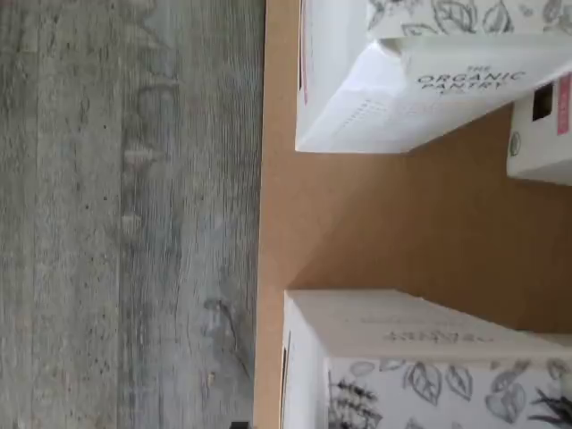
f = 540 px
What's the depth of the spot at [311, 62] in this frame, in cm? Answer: The depth is 22.9 cm.
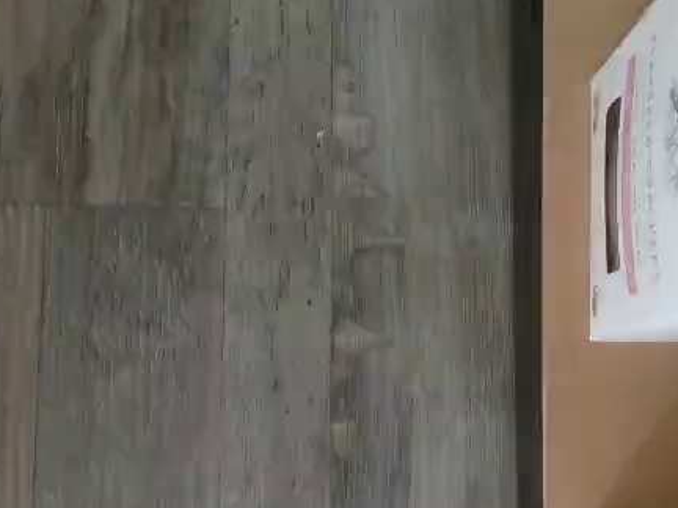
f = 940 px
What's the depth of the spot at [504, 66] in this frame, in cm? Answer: The depth is 50.1 cm.
